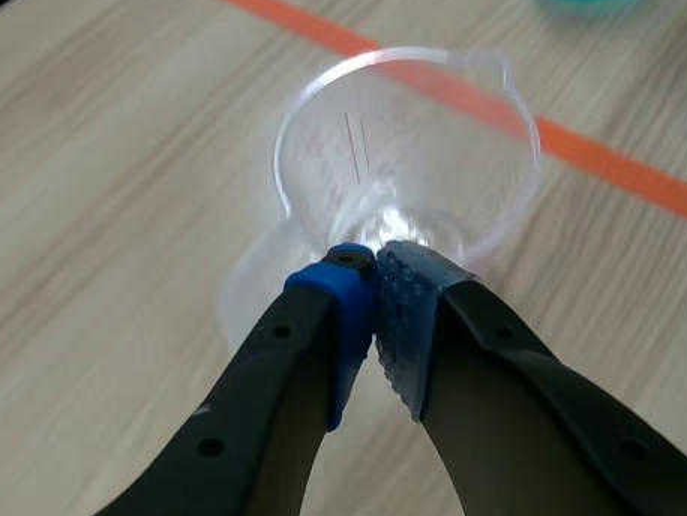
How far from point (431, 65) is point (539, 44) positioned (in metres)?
0.15

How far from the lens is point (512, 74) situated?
336 millimetres

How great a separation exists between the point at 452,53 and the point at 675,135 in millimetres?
130

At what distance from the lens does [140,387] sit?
267 mm

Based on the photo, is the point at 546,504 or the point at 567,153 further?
the point at 567,153

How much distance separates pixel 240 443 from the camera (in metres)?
0.06

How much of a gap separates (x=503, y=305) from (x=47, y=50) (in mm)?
398

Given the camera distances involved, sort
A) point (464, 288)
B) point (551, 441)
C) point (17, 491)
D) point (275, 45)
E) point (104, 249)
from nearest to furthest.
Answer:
point (551, 441) < point (464, 288) < point (17, 491) < point (104, 249) < point (275, 45)

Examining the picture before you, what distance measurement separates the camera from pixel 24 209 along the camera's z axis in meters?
0.32

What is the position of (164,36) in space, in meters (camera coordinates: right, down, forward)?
(-0.118, -0.146, 0.381)

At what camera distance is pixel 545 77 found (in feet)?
1.09

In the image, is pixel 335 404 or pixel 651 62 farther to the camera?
pixel 651 62

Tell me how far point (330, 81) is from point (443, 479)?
162mm

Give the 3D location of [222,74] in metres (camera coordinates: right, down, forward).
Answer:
(-0.074, -0.113, 0.359)

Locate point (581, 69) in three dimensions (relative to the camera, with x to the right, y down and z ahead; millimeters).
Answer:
(135, -107, 333)

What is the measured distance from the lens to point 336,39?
36.3 centimetres

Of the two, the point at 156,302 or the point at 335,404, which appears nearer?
the point at 335,404

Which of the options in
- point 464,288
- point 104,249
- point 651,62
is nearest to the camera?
point 464,288

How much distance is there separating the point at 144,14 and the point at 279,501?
39.8cm

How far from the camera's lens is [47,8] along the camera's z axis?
40.9cm

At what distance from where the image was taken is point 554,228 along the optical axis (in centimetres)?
28.6

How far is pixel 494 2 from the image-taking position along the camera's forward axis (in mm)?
366

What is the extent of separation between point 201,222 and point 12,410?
0.12 m
